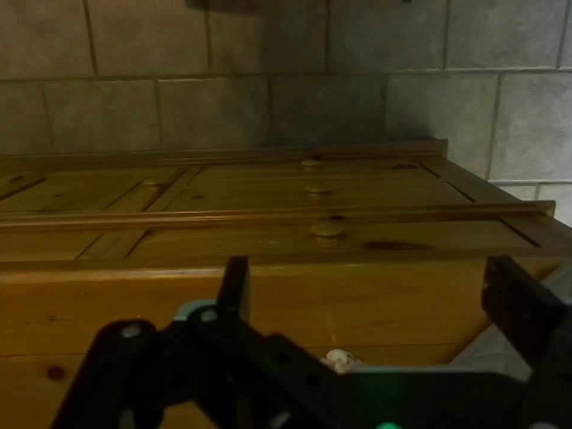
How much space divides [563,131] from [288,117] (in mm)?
805

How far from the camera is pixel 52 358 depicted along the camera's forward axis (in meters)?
0.43

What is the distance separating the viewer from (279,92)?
120.8cm

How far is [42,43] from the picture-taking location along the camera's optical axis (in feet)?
3.80

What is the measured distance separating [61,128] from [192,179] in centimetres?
52.8

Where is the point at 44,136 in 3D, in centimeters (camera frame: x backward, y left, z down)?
(-123.9, 68.2, -22.0)

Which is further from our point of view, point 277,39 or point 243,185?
point 277,39

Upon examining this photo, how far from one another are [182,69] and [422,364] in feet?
3.31

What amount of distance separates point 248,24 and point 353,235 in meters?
0.78

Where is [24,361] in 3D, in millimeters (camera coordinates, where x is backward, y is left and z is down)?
(-435, 261, 147)

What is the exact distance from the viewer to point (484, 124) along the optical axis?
126.2cm

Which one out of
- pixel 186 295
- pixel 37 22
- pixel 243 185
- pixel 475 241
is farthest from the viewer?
pixel 37 22

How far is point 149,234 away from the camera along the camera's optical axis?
25.50 inches

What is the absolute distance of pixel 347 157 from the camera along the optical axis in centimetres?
116.9

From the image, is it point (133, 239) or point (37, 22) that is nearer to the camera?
point (133, 239)

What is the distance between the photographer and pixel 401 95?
1.22 metres

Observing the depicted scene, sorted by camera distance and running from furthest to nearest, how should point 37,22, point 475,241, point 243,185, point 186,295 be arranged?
1. point 37,22
2. point 243,185
3. point 475,241
4. point 186,295

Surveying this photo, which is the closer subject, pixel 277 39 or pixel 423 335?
pixel 423 335

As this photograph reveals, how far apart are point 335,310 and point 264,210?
0.31m

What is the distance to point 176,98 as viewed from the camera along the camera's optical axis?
120.7 centimetres

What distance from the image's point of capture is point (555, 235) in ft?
1.98

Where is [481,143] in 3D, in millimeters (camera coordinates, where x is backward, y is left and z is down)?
(-1282, -573, -207)

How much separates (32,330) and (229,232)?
28.5 centimetres
